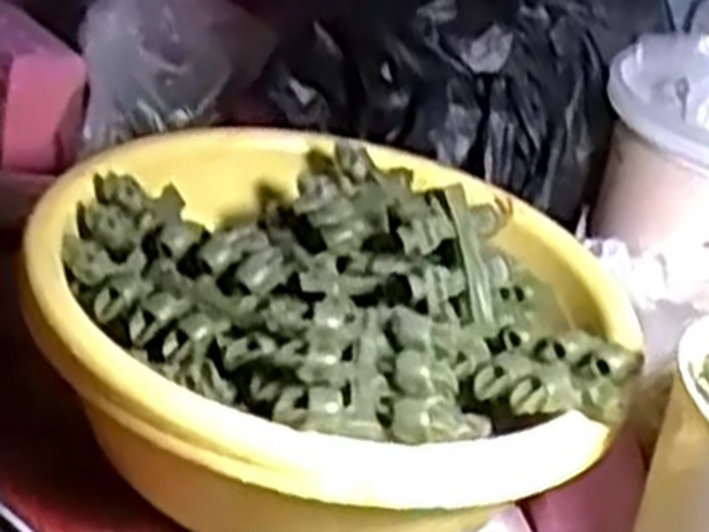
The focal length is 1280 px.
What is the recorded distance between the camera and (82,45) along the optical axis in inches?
27.40

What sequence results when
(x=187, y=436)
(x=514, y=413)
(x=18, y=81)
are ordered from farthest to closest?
(x=18, y=81) → (x=514, y=413) → (x=187, y=436)

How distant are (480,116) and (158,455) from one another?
0.27m

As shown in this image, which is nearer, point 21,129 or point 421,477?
point 421,477

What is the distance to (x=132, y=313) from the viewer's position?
1.495ft

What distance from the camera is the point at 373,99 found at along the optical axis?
622 millimetres

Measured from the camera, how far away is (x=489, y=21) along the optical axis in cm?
59.1

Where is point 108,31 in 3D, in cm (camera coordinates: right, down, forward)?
(-13.2, -12.6, 68.6)

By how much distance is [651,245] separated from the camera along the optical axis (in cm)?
56.5

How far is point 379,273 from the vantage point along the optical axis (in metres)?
0.48

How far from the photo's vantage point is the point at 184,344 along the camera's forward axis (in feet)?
1.46

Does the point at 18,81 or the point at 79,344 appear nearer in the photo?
the point at 79,344

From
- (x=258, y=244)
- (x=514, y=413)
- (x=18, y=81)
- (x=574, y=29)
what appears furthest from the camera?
(x=18, y=81)

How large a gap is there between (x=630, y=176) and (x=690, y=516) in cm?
21.5

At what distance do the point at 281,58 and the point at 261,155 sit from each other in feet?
0.33

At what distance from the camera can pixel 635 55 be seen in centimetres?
60.5

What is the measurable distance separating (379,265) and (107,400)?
0.407 ft

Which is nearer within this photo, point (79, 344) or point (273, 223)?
point (79, 344)

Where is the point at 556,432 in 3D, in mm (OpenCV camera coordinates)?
(67, 55, 425)

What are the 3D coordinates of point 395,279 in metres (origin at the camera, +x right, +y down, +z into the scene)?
(0.015, 0.005, 0.478)

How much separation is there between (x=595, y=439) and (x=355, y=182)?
0.552ft

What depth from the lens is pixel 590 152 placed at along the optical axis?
2.036ft

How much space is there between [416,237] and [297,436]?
0.330ft
